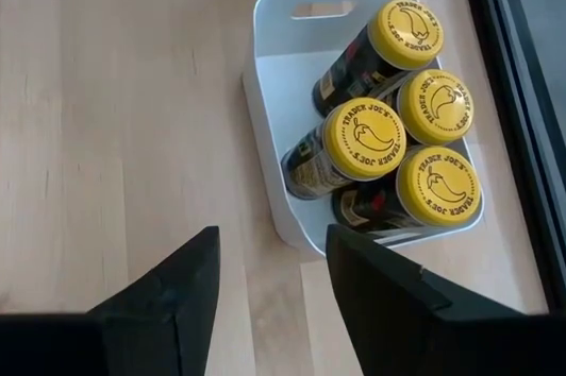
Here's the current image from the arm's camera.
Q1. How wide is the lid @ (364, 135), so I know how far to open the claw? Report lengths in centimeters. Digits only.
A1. 4.8

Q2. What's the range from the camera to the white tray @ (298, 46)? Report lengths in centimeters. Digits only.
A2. 31.9

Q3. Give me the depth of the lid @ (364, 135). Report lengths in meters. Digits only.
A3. 0.201

